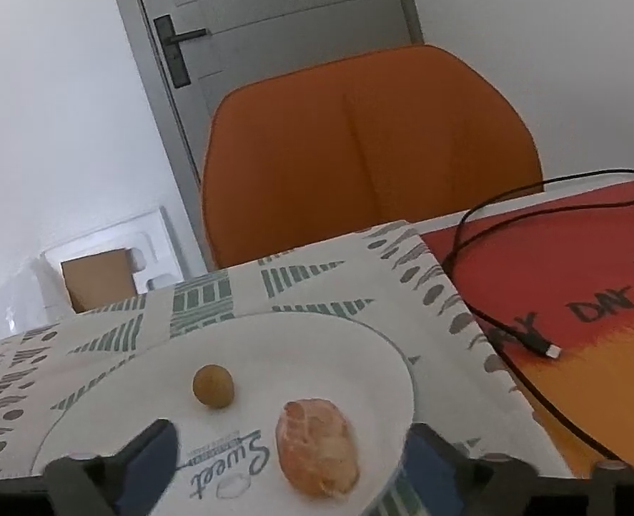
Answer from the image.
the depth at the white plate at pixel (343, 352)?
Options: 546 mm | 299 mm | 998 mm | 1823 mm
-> 299 mm
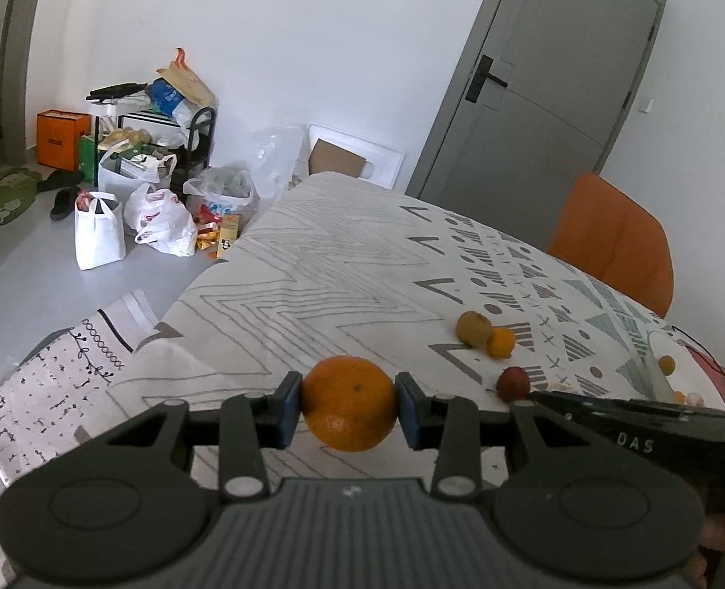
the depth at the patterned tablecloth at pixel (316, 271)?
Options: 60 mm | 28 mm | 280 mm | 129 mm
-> 280 mm
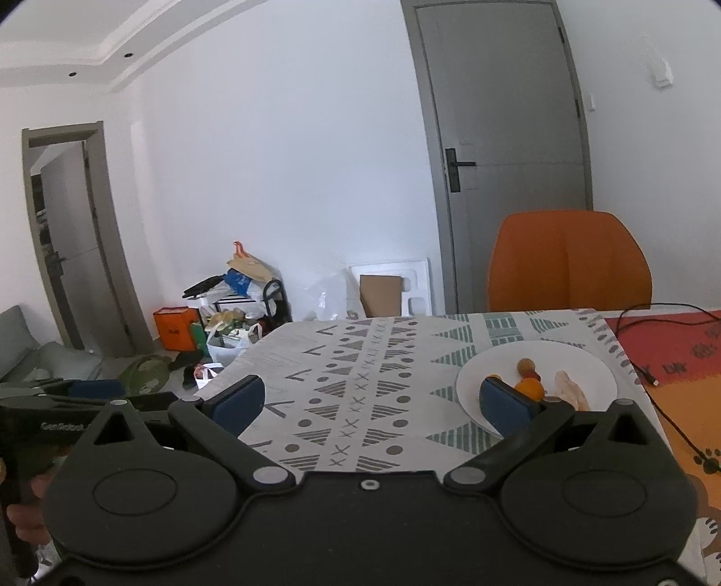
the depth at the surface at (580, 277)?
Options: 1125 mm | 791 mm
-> 791 mm
